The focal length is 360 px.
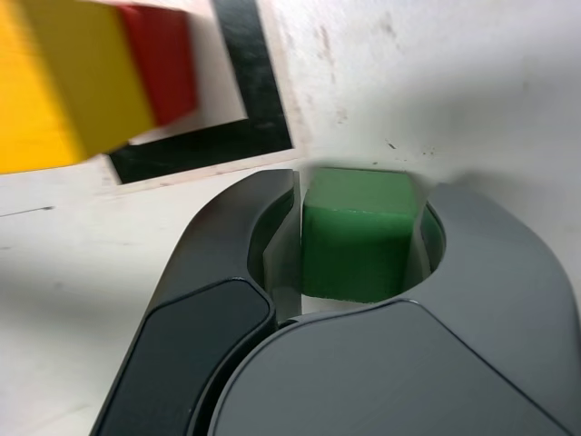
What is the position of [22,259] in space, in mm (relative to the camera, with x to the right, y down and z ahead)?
(-162, 25, 214)

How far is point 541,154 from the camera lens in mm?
135

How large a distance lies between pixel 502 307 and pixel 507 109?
9.8cm

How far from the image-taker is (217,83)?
0.144m

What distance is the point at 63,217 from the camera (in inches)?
7.66

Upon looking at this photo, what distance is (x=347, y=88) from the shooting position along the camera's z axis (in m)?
0.138

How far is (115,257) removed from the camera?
0.199 metres

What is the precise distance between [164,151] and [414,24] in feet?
0.376

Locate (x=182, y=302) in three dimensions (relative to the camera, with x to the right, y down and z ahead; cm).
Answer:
(-2.2, 1.7, 7.3)

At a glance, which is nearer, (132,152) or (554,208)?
(554,208)

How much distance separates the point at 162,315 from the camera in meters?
0.070

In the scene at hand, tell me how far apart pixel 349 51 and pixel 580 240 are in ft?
0.407

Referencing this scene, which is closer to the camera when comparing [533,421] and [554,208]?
[533,421]

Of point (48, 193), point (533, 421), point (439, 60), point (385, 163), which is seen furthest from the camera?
point (48, 193)

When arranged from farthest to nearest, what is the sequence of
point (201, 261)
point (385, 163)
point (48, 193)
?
1. point (48, 193)
2. point (385, 163)
3. point (201, 261)

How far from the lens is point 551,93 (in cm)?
12.5

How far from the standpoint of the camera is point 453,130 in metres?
0.138

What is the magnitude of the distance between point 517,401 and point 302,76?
12.4 cm

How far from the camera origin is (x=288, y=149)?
152 mm

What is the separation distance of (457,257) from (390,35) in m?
0.092

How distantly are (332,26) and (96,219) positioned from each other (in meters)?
0.151

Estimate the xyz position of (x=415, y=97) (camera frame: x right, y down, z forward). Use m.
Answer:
(0.049, -0.046, 0.135)

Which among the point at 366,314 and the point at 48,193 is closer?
the point at 366,314
